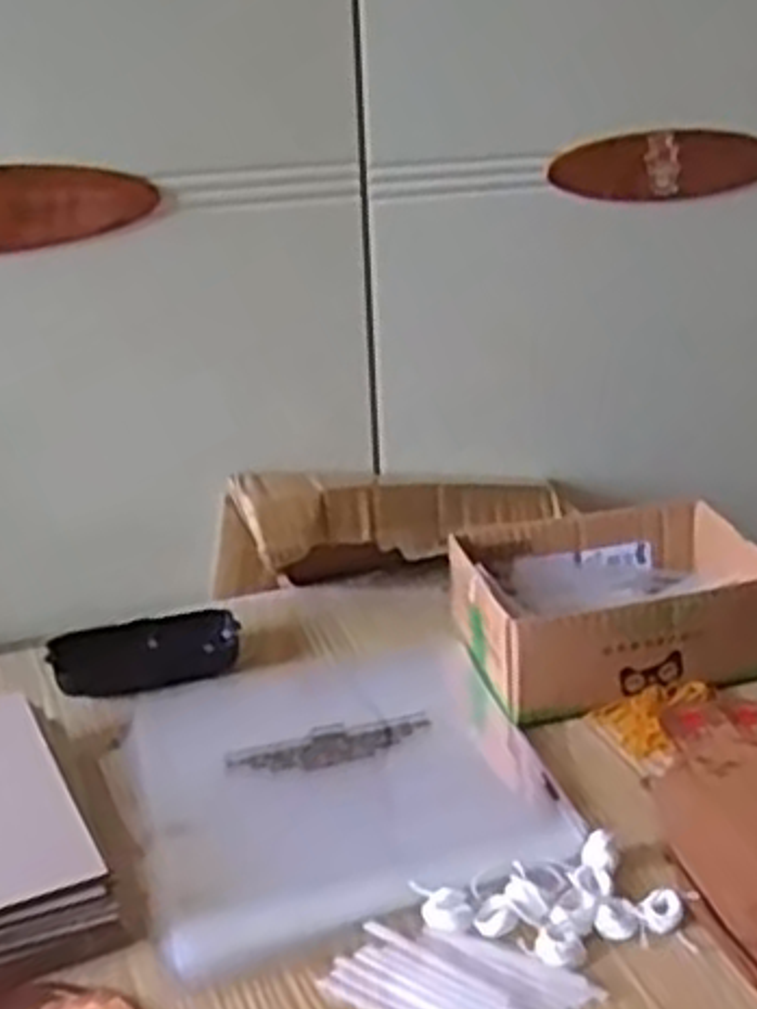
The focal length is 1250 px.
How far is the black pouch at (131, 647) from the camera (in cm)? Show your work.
Opposite edges: (49, 665), (240, 630)
Real span ≈ 12.2 cm
Span in pixels = √((240 − 49)² + (665 − 630)²) = 194 px
Depth = focal length × real span / span in pixels = 1250 × 12.2 / 194 = 78.6 cm
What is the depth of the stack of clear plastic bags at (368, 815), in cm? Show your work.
Opposite edges: (154, 935), (565, 795)
Real span ≈ 23.5 cm
Span in pixels = √((565 − 154)² + (935 − 795)²) = 434 px
Depth = focal length × real span / span in pixels = 1250 × 23.5 / 434 = 67.7 cm
